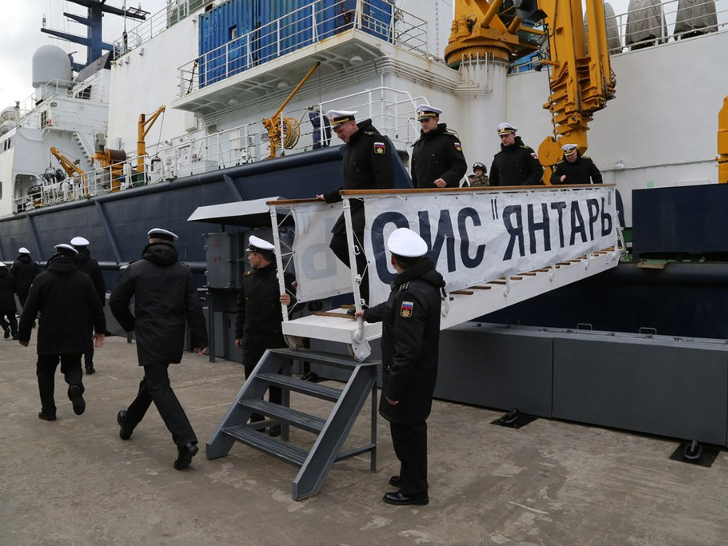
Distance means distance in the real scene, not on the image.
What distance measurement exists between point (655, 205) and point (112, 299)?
5.74 metres

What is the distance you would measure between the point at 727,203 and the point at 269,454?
539 cm

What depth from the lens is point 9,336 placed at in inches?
451

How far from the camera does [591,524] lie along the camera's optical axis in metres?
3.17

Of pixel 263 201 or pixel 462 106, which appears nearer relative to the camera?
pixel 263 201

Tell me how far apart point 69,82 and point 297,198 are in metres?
22.5

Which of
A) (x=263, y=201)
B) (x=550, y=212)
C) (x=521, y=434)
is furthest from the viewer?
(x=263, y=201)

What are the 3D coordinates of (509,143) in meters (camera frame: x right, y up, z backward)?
(1.65, 1.46, -6.52)

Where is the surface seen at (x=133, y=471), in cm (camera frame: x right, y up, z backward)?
(-161, -139, -402)

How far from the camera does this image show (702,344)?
4.54m

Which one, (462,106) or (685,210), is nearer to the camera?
(685,210)

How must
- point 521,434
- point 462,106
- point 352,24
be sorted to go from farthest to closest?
point 462,106
point 352,24
point 521,434

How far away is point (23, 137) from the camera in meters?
21.2

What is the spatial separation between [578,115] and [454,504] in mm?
7117

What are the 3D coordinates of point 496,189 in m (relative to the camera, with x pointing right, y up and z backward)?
(1.14, 0.72, -4.93)

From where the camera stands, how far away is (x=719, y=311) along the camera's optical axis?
613cm

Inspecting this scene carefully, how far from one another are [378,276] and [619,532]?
205cm

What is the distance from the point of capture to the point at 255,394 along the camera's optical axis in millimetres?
4371

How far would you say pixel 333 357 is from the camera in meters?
4.24

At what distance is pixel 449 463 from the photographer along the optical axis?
415 cm

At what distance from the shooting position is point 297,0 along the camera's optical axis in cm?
1140

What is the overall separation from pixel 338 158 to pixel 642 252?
3.98 metres
